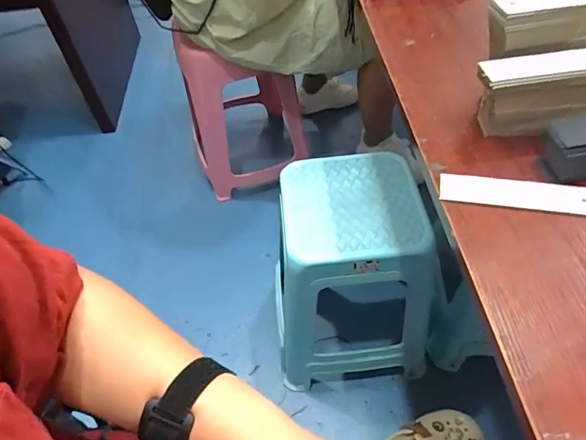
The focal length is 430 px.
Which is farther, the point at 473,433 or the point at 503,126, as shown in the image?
the point at 473,433

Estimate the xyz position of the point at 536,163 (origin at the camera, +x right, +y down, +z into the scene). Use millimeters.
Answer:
(224, -52, 395)

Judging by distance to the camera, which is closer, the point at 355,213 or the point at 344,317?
the point at 355,213

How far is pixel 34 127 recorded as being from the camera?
78.84 inches

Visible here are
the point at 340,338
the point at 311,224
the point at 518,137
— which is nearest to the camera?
the point at 518,137

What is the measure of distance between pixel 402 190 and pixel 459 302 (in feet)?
1.068

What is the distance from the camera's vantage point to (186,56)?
116.9 cm

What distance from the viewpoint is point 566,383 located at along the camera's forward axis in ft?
0.872

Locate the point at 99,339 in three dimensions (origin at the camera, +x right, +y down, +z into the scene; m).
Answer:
(-0.138, 0.085, 0.304)

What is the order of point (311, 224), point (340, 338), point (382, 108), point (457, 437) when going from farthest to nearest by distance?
1. point (382, 108)
2. point (340, 338)
3. point (457, 437)
4. point (311, 224)

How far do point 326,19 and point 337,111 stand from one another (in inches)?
26.87

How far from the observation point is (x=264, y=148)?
1633mm

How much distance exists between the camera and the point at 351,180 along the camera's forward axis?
2.587ft

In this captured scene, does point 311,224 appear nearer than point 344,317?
Yes

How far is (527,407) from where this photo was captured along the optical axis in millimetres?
259

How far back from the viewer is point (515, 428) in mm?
903

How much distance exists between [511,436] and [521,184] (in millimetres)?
772

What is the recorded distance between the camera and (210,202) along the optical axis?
1.466 metres

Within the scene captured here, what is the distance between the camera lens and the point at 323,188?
0.778 m

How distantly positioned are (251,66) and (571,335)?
0.960 meters

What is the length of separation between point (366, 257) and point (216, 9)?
0.654 m

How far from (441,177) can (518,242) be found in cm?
8.6

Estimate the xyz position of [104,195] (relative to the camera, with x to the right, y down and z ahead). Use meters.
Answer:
(-0.716, -0.093, 1.628)
